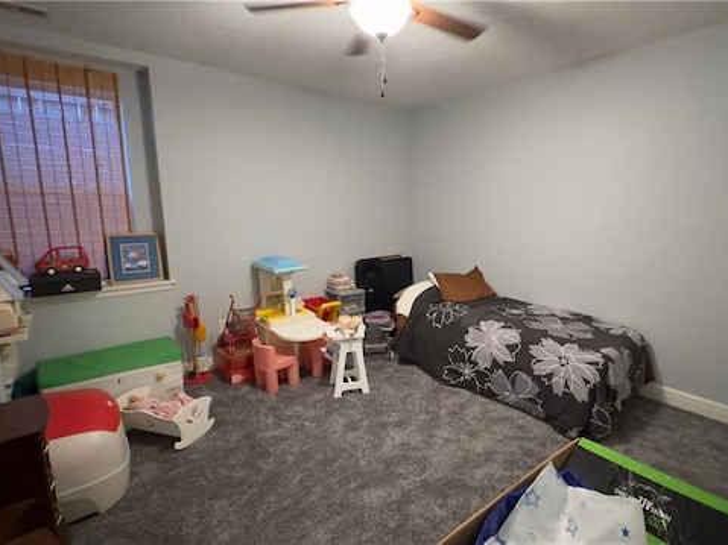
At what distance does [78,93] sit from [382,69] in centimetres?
202

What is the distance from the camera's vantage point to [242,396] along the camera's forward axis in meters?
2.81

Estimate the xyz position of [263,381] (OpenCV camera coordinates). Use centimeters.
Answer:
(-71, 79, 294)

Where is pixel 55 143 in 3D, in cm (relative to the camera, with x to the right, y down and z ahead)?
(-195, -82, 272)

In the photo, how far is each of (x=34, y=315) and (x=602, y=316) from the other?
3815 mm

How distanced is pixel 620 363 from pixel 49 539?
2.71m

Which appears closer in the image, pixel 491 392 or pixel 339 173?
pixel 491 392

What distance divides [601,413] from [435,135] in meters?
2.90

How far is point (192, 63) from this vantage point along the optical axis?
2965mm

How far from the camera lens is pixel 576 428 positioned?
214cm

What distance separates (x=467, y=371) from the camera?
109 inches

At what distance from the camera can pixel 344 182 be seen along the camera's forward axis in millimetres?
3801

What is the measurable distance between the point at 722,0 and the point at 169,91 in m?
3.35

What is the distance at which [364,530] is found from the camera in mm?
1655

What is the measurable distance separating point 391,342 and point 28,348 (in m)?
2.49

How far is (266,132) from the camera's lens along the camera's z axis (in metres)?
3.32

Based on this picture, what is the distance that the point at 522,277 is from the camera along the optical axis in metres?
3.34

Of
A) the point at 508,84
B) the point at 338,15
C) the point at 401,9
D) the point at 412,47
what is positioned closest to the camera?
the point at 401,9

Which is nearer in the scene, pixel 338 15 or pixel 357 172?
pixel 338 15

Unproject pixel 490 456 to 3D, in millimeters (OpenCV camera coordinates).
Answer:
(689, 993, 2077)

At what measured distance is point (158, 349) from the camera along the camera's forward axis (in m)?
2.78

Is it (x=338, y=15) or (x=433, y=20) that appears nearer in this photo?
(x=433, y=20)

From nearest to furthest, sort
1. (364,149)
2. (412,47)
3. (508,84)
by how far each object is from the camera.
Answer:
(412,47), (508,84), (364,149)
